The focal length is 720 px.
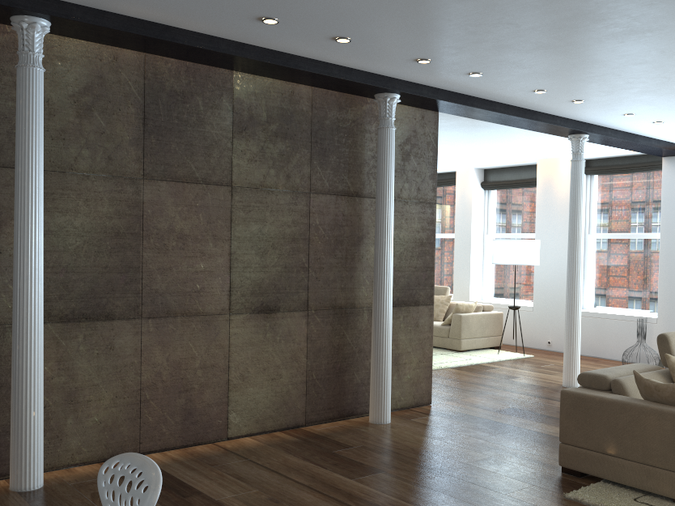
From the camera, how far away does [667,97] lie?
21.5ft

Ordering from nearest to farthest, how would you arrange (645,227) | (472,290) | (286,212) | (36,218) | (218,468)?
(36,218), (218,468), (286,212), (645,227), (472,290)

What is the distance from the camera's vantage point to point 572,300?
8.10 metres

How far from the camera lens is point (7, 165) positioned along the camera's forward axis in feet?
15.3

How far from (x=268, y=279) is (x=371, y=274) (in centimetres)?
112

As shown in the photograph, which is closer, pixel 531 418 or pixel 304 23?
pixel 304 23

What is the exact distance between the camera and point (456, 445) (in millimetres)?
5609

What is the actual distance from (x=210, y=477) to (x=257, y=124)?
2730 millimetres

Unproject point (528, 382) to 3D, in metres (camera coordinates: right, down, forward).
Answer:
(2.26, 1.53, 8.39)

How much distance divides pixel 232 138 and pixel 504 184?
24.5 ft

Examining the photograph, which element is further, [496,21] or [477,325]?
[477,325]

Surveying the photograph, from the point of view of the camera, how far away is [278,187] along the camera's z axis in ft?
19.5

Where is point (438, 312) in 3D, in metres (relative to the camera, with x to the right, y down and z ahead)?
(1.64, 0.97, 11.59)

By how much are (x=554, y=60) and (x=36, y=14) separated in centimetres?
358

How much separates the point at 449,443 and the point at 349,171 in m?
2.49

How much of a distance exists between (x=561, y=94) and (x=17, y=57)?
450 centimetres

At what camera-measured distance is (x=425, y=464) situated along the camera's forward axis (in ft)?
16.7

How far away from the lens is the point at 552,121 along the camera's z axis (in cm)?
751

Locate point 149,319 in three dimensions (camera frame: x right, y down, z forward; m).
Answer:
(-1.37, 0.48, 5.27)

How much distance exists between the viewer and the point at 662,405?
4449 millimetres

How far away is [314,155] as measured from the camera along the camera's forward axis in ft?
20.2

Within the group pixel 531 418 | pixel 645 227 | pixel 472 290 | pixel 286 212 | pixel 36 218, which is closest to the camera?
pixel 36 218

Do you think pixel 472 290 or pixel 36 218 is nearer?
pixel 36 218
